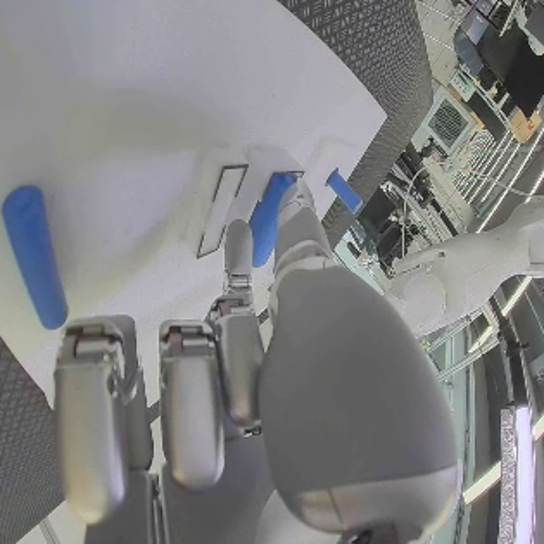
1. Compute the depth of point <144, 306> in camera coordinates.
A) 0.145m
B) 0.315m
A
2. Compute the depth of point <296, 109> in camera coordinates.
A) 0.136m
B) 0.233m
A
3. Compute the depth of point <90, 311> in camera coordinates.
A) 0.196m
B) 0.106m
B
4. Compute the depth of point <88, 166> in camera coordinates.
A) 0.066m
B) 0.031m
A
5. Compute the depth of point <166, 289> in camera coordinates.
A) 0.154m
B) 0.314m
A
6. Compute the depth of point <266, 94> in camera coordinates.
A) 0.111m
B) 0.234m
A
